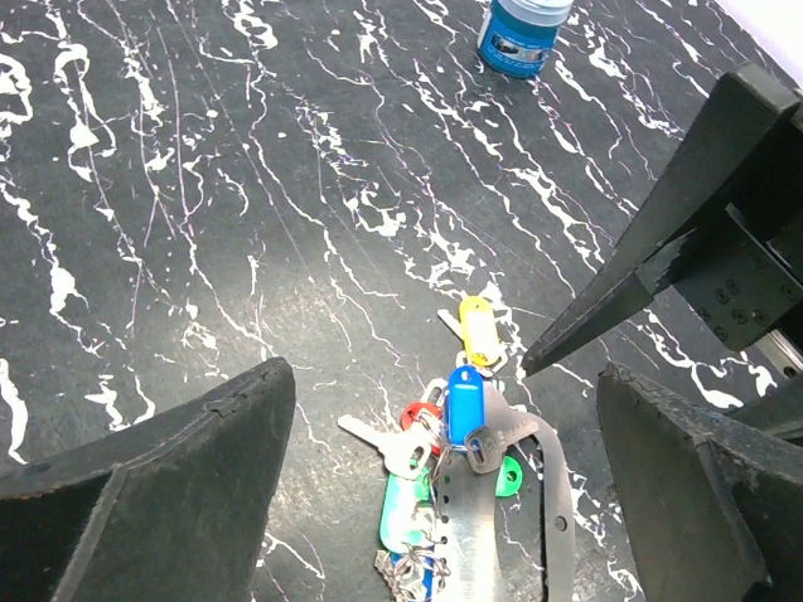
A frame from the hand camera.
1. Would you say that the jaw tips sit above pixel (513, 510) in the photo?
Yes.
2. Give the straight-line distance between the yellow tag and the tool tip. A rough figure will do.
19 cm.
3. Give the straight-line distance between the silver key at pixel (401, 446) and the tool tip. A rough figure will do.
16 cm.
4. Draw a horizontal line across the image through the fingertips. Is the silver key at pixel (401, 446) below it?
Yes.
